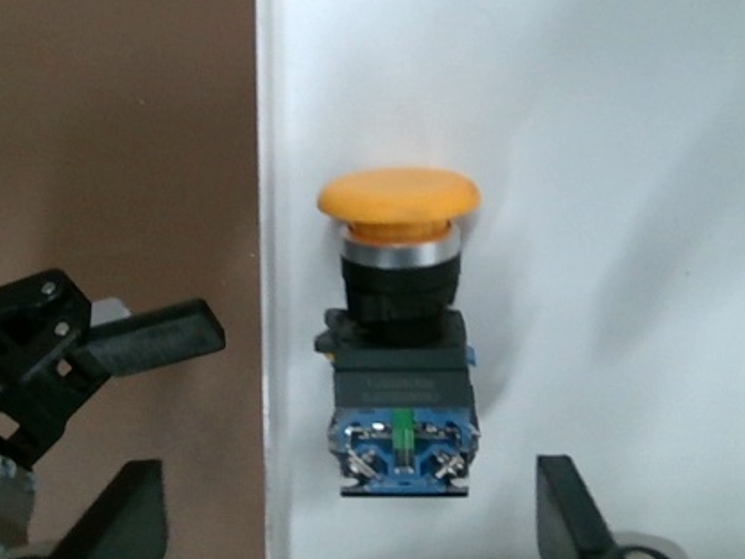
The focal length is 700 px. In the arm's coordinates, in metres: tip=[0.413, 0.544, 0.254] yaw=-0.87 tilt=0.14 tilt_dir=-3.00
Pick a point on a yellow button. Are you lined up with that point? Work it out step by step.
Yellow button: at (396, 326)
Going straight down, the gripper lands at: (386, 313)
Offset right in the picture ≈ 0.004 m
Offset up in the picture ≈ -0.006 m
Picture right, in the arm's axes = (cos(yaw), sin(yaw)) = (cos(-0.87), sin(-0.87)) = (0.645, -0.764)
Picture up, in the arm's axes = (-sin(yaw), cos(yaw)) = (0.764, 0.645)
Move = offset right * picture right + offset up * picture up = 0.004 * (0.645, -0.764) + (-0.006) * (0.764, 0.645) = (-0.002, -0.007) m
Target = tip + move = (0.413, 0.544) + (-0.002, -0.007) = (0.411, 0.537) m
Length of the move = sqrt((-0.002)^2 + (-0.007)^2) = 0.007 m
Lined up (within 0.02 m)? 0.007 < 0.02, so yes
